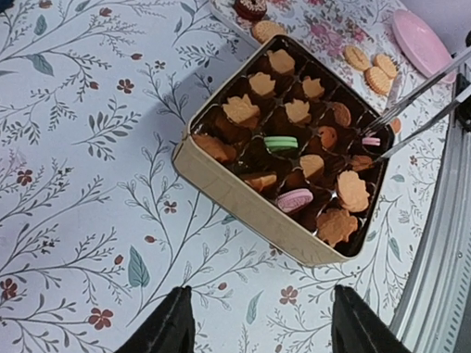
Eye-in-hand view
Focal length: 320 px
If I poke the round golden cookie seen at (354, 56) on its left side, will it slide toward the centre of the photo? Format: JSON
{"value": "no"}
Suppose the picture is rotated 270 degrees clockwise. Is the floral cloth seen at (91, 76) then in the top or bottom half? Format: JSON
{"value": "bottom"}
